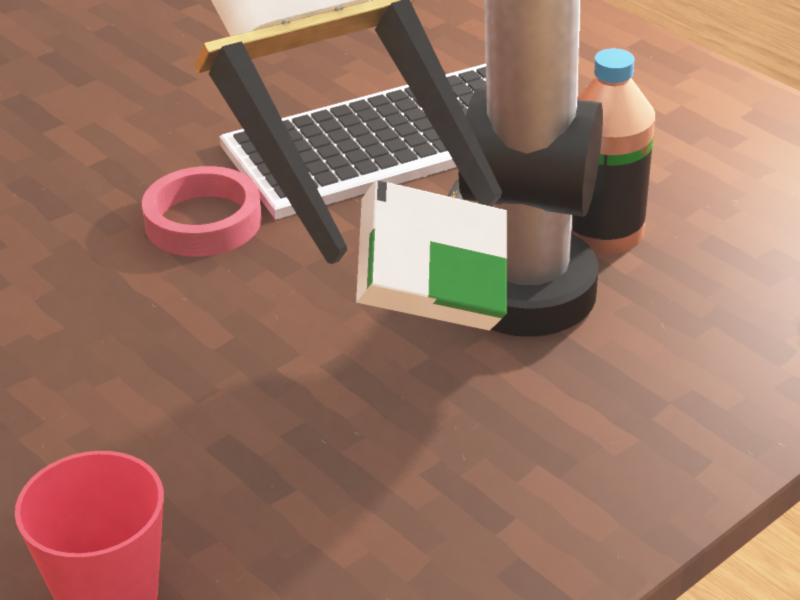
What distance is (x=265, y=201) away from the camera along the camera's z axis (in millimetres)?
1333

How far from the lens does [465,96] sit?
4.736 feet

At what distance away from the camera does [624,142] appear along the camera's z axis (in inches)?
47.65

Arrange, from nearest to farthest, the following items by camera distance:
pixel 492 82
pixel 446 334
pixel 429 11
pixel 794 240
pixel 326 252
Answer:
1. pixel 326 252
2. pixel 492 82
3. pixel 446 334
4. pixel 794 240
5. pixel 429 11

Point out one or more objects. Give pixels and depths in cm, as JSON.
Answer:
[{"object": "bottle", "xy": [618, 157], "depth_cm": 121.8}]

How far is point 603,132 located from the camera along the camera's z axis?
120.7cm

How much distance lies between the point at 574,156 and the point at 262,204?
0.339 meters

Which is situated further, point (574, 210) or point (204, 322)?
point (204, 322)

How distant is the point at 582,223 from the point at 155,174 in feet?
1.264

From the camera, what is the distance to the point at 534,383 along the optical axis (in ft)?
3.788

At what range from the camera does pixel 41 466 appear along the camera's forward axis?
109.6cm

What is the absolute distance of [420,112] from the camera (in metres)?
1.423

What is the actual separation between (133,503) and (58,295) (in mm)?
306

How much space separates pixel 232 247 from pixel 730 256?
40.8cm

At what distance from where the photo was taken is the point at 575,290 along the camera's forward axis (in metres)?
1.185

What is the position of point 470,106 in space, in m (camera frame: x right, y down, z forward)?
(0.051, -0.140, 1.129)

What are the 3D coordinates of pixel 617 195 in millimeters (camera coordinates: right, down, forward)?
(173, -83, 1241)

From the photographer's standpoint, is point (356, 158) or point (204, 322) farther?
point (356, 158)
